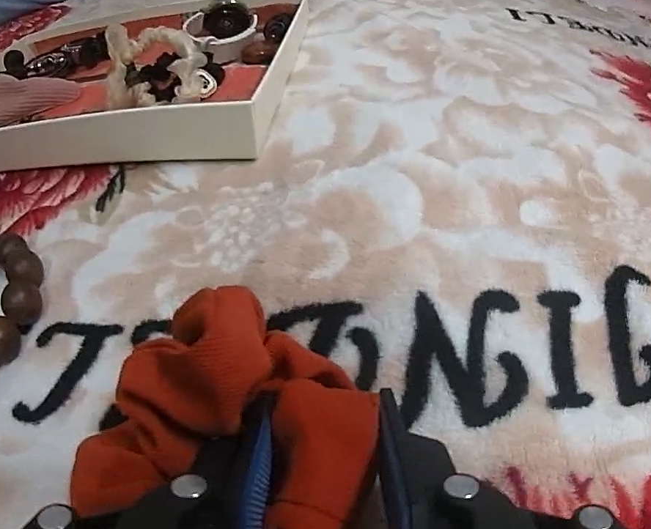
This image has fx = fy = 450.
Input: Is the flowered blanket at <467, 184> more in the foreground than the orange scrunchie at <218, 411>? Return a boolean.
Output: false
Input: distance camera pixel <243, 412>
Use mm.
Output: 101 mm
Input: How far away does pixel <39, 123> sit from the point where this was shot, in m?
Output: 0.214 m
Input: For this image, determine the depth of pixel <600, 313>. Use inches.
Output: 5.9 in
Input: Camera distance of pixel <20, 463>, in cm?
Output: 11.8 cm
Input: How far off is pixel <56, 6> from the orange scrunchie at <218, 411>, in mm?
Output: 890 mm
